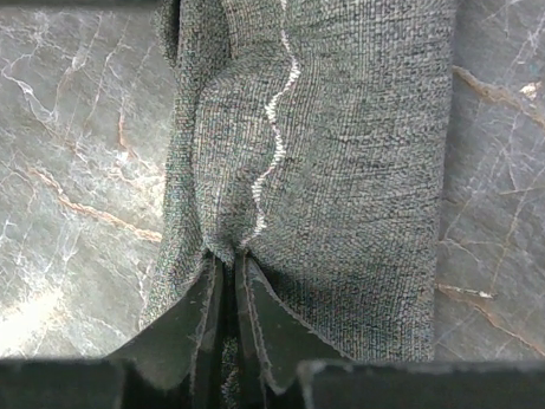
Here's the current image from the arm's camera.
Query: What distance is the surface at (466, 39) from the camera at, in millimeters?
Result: 141 millimeters
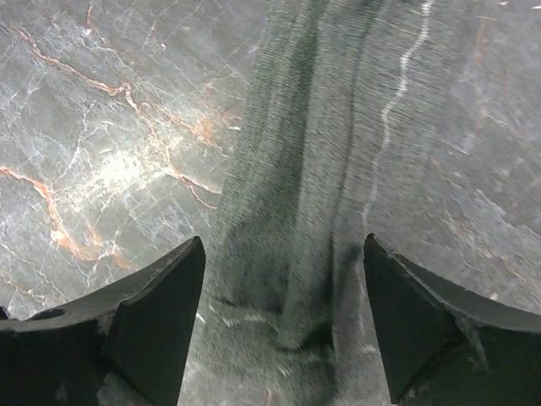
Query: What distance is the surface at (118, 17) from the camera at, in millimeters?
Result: 191 millimeters
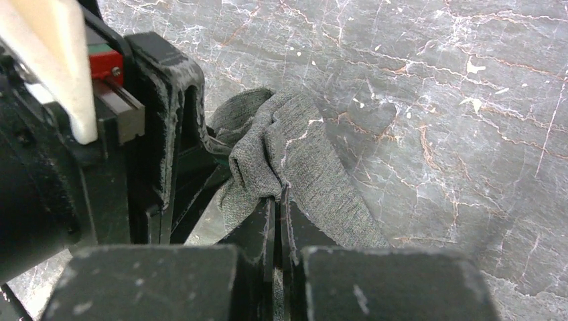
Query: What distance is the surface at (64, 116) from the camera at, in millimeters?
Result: 61 millimeters
